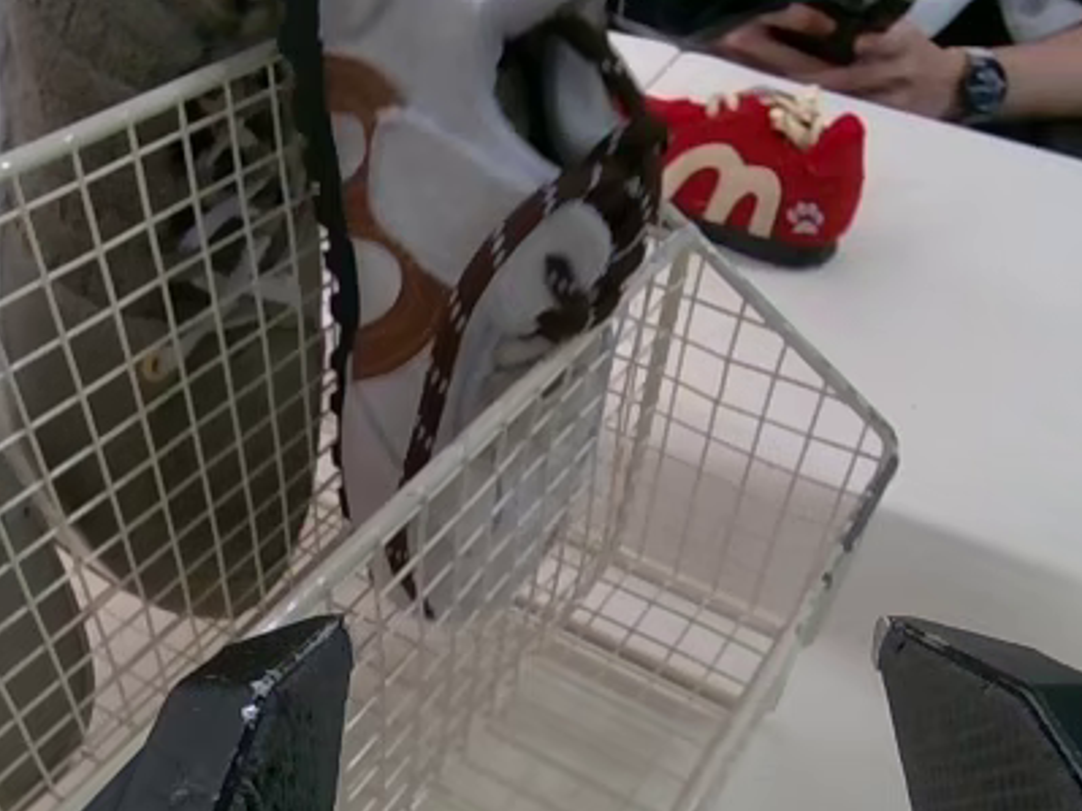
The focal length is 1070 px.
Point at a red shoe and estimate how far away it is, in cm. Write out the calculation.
Position in the image: (766, 172)
Edges: (757, 90), (757, 259)
Span in the image = 259 - 90 = 169 px
Actual span ≈ 7.9 cm
Depth = focal length · actual span / span in the image = 1070 · 7.9 / 169 = 50.0 cm
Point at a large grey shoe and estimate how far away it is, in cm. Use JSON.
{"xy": [155, 348], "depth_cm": 22.9}
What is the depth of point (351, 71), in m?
0.185
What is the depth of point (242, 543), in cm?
28.7
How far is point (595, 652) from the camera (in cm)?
34.6
